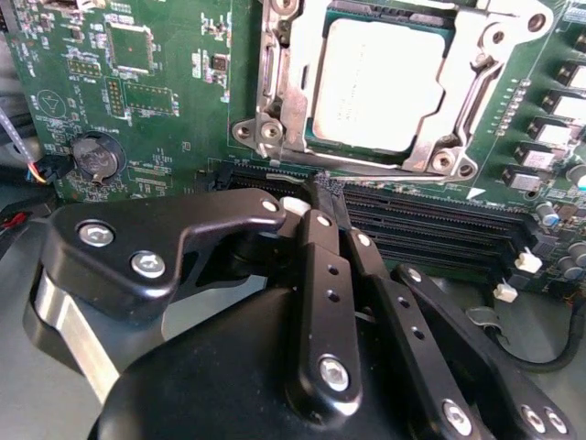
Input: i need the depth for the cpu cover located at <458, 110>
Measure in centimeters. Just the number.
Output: 13.0
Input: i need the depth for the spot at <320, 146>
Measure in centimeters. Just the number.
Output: 14.8
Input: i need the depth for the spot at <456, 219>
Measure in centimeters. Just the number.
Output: 16.5
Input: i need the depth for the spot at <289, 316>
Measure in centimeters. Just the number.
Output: 8.2
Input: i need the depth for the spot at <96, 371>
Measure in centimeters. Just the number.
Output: 6.5
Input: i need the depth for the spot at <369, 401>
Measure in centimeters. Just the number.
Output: 6.8
